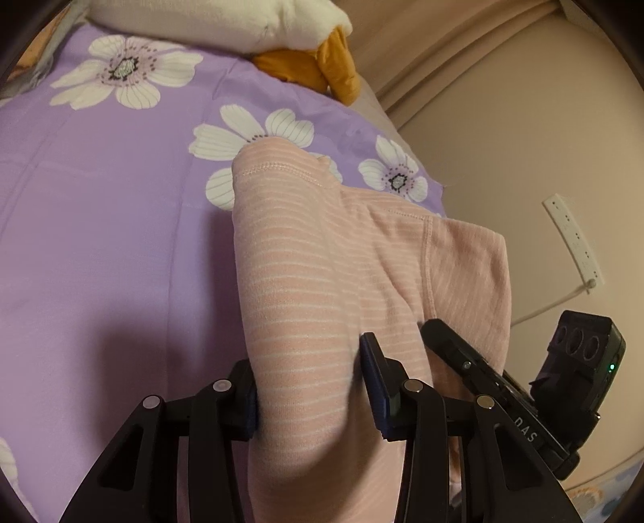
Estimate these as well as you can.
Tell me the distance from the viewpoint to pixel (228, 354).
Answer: Pixel (228, 354) sits about 15.0cm away.
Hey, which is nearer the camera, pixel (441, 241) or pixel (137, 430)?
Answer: Pixel (137, 430), it seems.
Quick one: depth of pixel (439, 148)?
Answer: Close to 108.2cm.
